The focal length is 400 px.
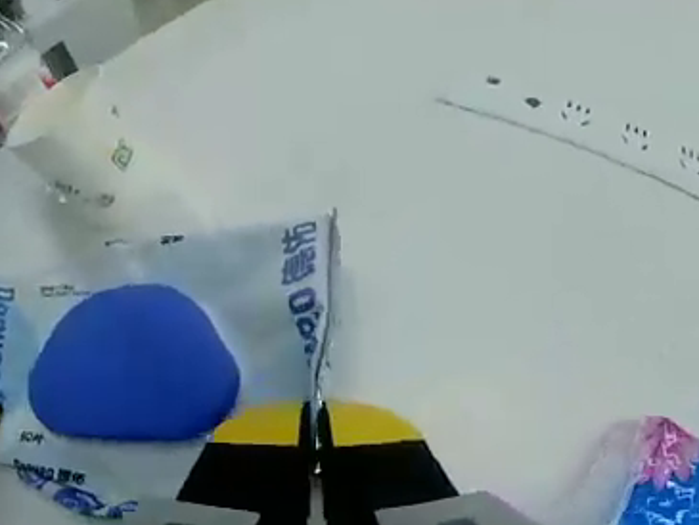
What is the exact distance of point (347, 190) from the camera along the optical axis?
0.680 feet

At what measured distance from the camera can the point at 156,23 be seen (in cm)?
282.4

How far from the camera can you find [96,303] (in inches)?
6.51

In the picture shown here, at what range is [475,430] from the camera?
12.9 cm

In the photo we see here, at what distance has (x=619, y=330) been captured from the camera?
0.138 m

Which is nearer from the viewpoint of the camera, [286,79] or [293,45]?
[286,79]

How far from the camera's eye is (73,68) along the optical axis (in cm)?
132.5

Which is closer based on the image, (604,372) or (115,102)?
(604,372)

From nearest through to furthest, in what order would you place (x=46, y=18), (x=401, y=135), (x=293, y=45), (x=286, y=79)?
(x=401, y=135)
(x=286, y=79)
(x=293, y=45)
(x=46, y=18)

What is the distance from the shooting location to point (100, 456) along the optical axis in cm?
13.2

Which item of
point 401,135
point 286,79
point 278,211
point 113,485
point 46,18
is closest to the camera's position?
point 113,485

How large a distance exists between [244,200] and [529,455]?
0.605 feet

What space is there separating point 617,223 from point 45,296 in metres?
0.300

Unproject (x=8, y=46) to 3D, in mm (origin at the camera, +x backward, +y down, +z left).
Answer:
(-157, -132, 211)

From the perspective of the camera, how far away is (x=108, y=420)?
0.440 feet

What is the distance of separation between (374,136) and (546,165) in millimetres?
101

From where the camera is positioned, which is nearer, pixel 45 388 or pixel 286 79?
pixel 45 388

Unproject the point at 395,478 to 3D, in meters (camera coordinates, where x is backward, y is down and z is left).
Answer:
(-0.075, 0.044, -0.010)

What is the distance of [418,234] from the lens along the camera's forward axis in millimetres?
184

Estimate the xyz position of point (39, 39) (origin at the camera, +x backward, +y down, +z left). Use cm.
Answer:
(-114.0, -93.2, 130.5)

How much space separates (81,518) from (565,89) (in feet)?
1.208

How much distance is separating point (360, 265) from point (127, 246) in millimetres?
119

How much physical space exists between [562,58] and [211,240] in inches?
11.38
